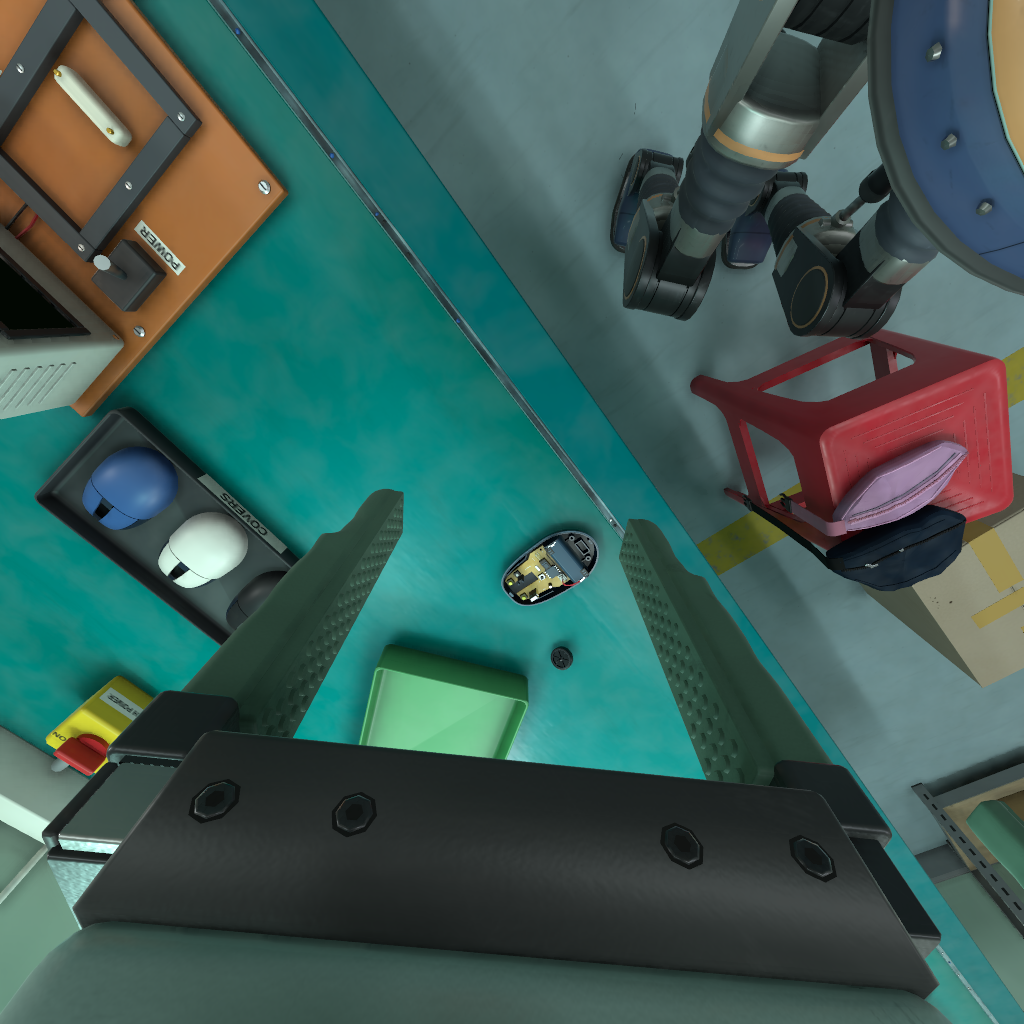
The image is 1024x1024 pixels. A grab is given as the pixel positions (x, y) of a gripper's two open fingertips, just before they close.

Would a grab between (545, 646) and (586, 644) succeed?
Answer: No

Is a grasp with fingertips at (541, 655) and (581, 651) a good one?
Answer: Yes

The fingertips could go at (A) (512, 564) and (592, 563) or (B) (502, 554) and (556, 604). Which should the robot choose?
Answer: B

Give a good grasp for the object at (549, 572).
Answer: [[522, 537], [575, 592]]

